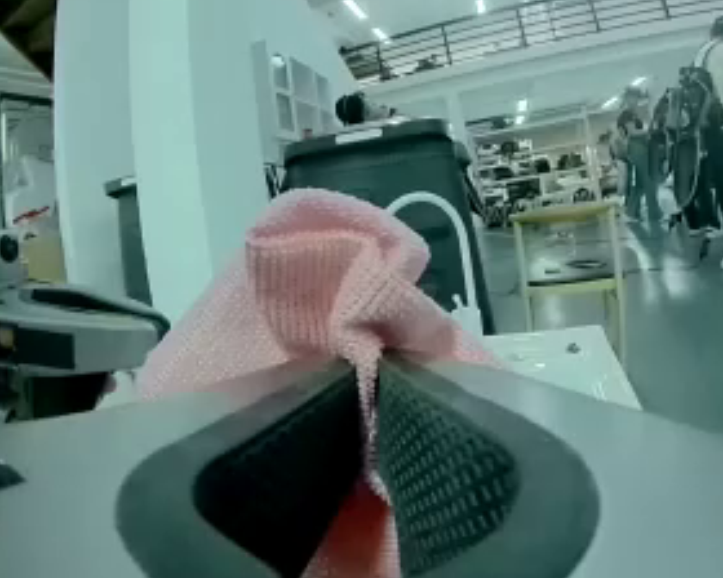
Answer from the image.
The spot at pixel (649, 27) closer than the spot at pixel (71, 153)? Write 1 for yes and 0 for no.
0
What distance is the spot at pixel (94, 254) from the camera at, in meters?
The camera is 1.54 m from the spot at pixel (94, 254).
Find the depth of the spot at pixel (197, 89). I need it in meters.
0.75 m.
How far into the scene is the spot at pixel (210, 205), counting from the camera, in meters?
Approximately 0.81 m.
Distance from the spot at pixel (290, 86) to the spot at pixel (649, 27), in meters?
Estimated: 5.97 m.
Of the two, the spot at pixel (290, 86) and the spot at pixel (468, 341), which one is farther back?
The spot at pixel (290, 86), by depth.
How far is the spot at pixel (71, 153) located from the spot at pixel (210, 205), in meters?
About 1.15 m apart.
